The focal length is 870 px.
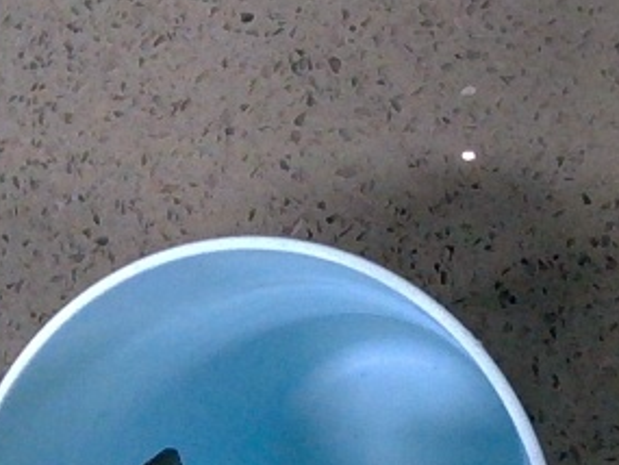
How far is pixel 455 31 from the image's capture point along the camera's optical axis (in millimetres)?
189

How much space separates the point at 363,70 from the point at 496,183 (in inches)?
1.55

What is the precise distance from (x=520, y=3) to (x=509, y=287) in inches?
2.45

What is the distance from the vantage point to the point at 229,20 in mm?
206

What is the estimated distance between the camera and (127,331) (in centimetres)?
12.3

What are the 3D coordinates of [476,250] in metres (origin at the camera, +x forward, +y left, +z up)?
(0.180, -0.035, -0.004)

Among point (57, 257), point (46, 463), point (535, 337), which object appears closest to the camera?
point (46, 463)

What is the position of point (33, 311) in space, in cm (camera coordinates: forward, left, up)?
(21.0, 6.2, -1.9)

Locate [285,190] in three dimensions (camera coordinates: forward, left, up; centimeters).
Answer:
(19.6, 0.5, 0.9)

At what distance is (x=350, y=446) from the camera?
0.18 m

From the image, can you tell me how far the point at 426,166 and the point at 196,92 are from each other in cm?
5.7

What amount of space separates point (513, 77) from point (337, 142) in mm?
41

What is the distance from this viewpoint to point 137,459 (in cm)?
13.7

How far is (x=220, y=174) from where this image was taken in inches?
7.91

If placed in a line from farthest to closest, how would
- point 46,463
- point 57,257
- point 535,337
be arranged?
1. point 57,257
2. point 535,337
3. point 46,463

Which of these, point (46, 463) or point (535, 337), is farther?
point (535, 337)

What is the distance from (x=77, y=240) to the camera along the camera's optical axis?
209mm

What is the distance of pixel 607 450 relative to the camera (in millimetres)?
166

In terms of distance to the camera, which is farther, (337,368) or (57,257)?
(57,257)

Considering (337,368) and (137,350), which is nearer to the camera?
(137,350)

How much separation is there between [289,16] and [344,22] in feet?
0.04

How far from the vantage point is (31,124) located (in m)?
0.22
